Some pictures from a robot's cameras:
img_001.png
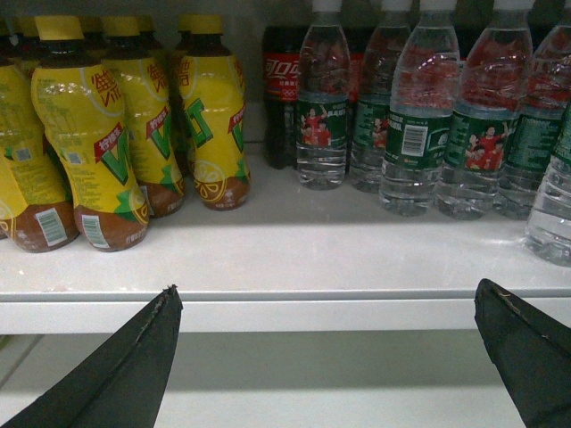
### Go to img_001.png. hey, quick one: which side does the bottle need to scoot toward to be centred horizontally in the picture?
Right

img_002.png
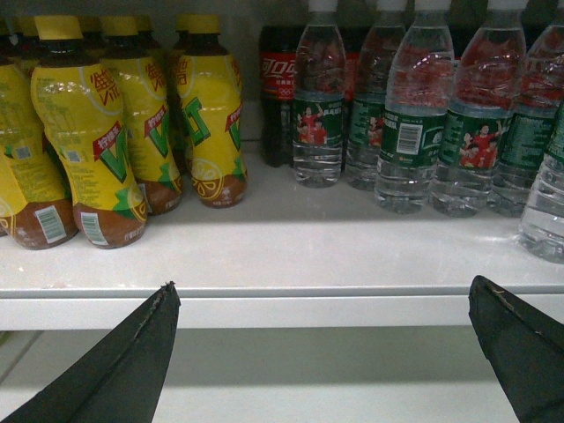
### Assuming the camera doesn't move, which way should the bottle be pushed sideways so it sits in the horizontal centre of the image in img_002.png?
Right

